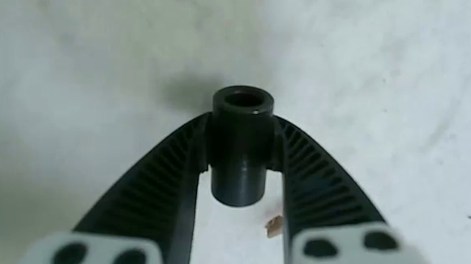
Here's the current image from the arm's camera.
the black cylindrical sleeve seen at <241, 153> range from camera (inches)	4.6
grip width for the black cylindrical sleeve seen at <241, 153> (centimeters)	1.9
